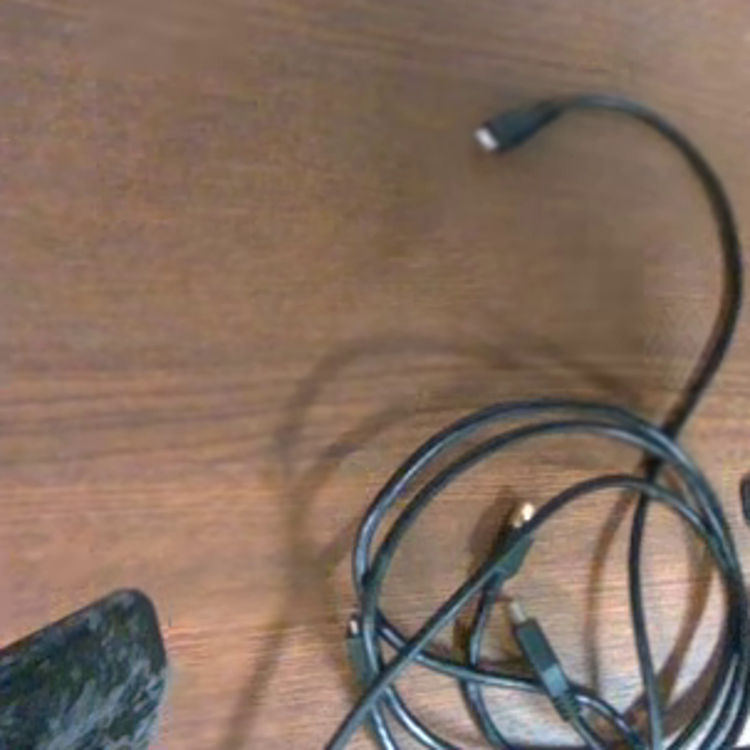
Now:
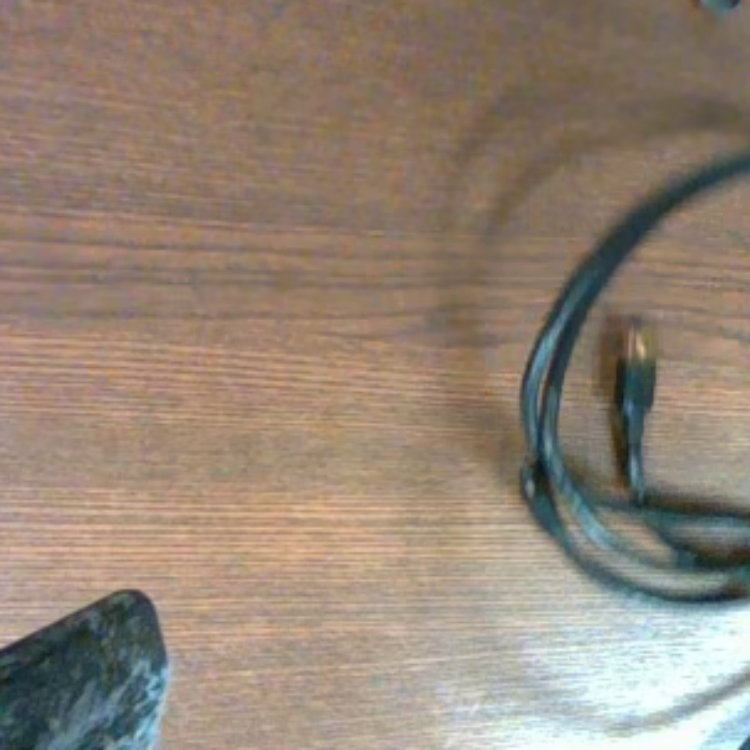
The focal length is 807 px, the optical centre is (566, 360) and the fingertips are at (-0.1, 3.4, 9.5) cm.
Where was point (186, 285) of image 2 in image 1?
[47, 434]
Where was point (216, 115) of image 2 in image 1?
[69, 282]
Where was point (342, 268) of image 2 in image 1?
[197, 403]
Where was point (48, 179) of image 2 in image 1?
out of view
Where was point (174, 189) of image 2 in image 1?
[33, 349]
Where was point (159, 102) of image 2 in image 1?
[15, 277]
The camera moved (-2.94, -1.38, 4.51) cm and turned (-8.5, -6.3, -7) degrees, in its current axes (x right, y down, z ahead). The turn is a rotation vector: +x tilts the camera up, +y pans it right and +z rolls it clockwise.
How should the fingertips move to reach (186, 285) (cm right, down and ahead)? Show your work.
Same point in image 1: (47, 434)
Lens distortion: small
Without the rotation = (47, 434) rotated by (8.5, 6.3, 7) degrees = (166, 258)
Parallax in y = 258 - 285 = -27 px
Pixels from centre = 258 - 360 = -102 px
Depth = (focal length · move down - pixels from centre · move ahead) / parallax = (807 · (-1.38) - (-102) · 4.51) / (-27) = (-1113.66 - (-460.02)) / (-27) = -653.64 / (-27) = 24.2 cm
Right of the camera = (x - centre x) · depth / focal length = (186 - 566) · 24.2 / 807 = -11.4 cm
Down from the camera = (y - centre y) · depth / focal length = (285 - 360) · 24.2 / 807 = -2.2 cm
Offset = (right, down, depth) - fingertips = (-11.4, -2.2, 24.2) - (-0.1, 3.4, 9.5) = (-11.3, -5.6, 14.7) cm
Between the fingers? no
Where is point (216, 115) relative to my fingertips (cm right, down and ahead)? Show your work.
Same point in image 1: (69, 282)
Lens distortion: small, but the point shifts too little to triangulate reliably
Depth ≈ 24.9 cm
Right of the camera = (x - centre x) · depth / focal length = (216 - 566) · 24.9 / 807 = -10.8 cm
Down from the camera = (y - centre y) · depth / focal length = (115 - 360) · 24.9 / 807 = -7.6 cm
Offset = (right, down, depth) - fingertips = (-10.8, -7.6, 24.9) - (-0.1, 3.4, 9.5) = (-10.7, -11.0, 15.4) cm
Between the fingers? no
